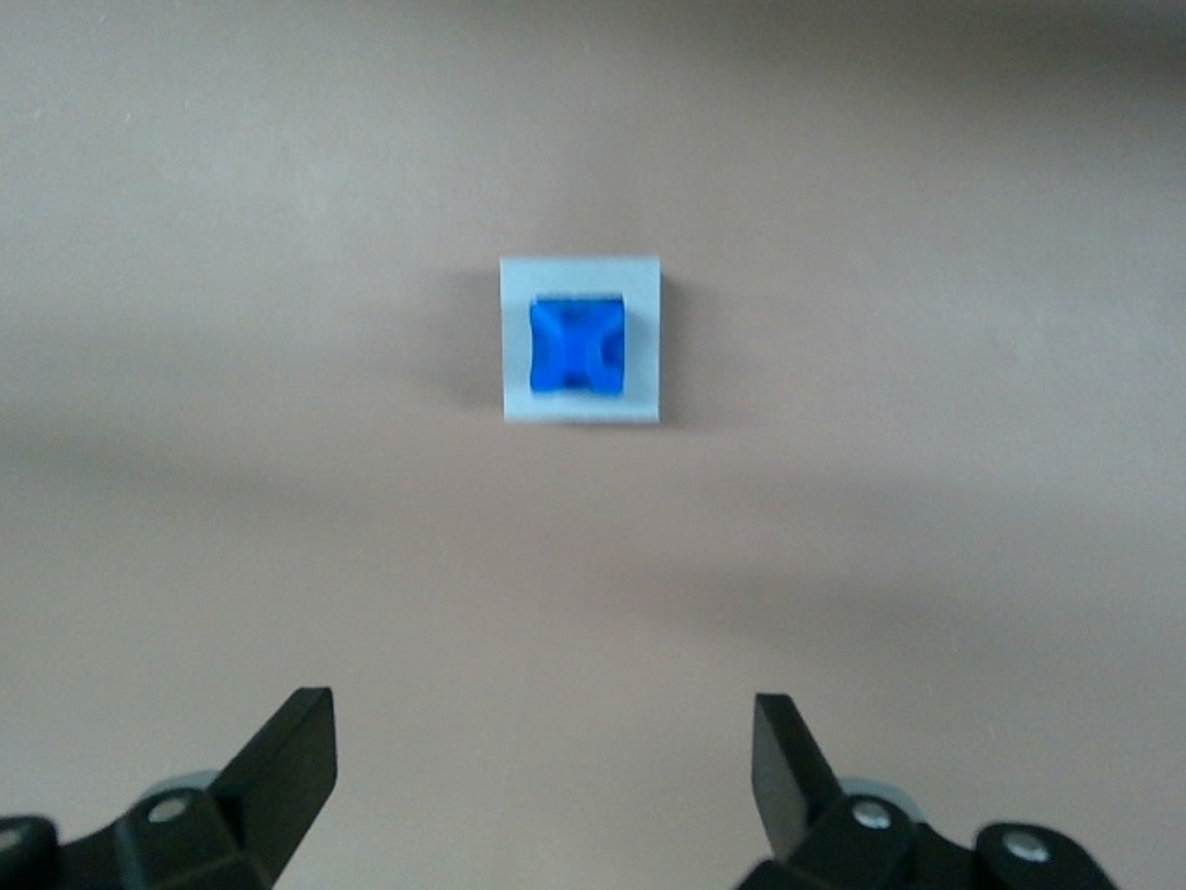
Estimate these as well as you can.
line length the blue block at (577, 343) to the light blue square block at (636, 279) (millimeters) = 52
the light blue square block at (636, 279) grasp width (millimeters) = 91
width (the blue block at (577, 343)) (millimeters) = 52
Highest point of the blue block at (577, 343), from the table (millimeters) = 90
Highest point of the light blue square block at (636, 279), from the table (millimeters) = 78
